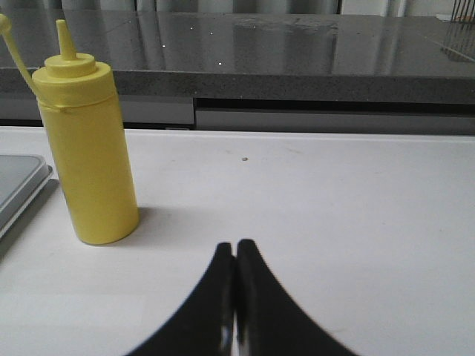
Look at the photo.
- 260 millimeters forward along the gripper axis — would that still leave it short of the bottle at column 75, row 90?
- Nope
- Work out how far left or right the bottle at column 75, row 90 is from the claw. (in mm)
- Left 125 millimeters
- In the wrist-mounted camera's frame, is an up or a down shift needed to point at the bottle at column 75, row 90?
- Up
